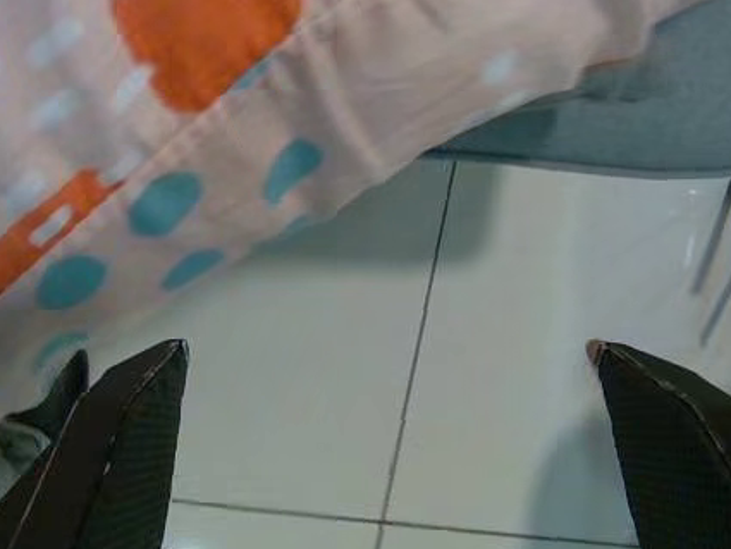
camera-to-spot at pixel (62, 453) distance: 77 millimetres
depth reading for the spot at pixel (719, 434): 83 millimetres
the spot at pixel (441, 520) range from camera: 738 millimetres
farther from viewpoint the spot at pixel (66, 303) vs the spot at pixel (393, 303): The spot at pixel (393, 303)
the spot at pixel (368, 376) camera depth: 713 millimetres
the spot at pixel (344, 448) range from camera: 706 millimetres
